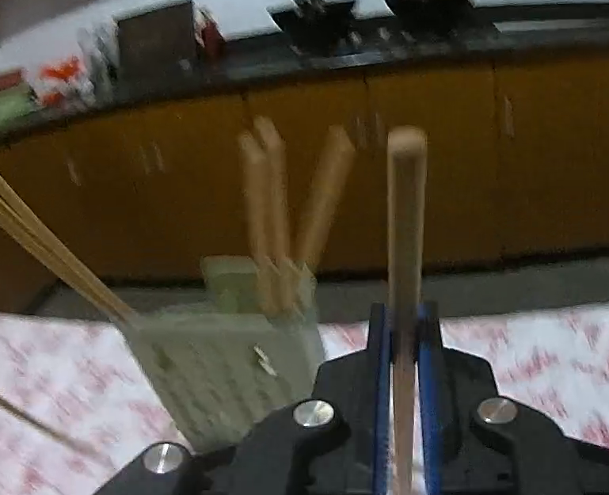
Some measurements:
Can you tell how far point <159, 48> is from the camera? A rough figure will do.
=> Its depth is about 194cm.
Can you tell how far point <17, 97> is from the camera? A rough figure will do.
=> Its depth is about 204cm.
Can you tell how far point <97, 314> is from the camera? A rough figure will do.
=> Its depth is about 184cm.
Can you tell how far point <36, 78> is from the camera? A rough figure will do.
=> Its depth is about 223cm.
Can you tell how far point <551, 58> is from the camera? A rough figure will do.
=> Its depth is about 117cm.
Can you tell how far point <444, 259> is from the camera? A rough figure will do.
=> Its depth is about 157cm.
